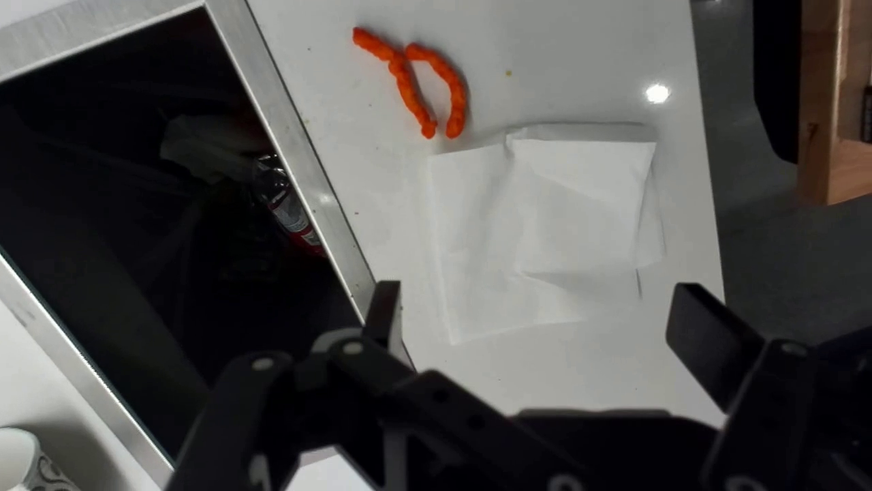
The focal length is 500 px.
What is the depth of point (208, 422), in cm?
9.0
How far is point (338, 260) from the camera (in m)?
0.281
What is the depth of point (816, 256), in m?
1.346
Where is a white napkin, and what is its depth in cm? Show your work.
Location: (540, 227)
Edges: (435, 245), (655, 205)
Size in the image = √((655 − 435)² + (245 − 205)²) = 224 px
Physical size ≈ 13.1 cm
Distance from the camera = focal length × physical size ÷ size in the image = 500 × 13.1 ÷ 224 = 29.2 cm
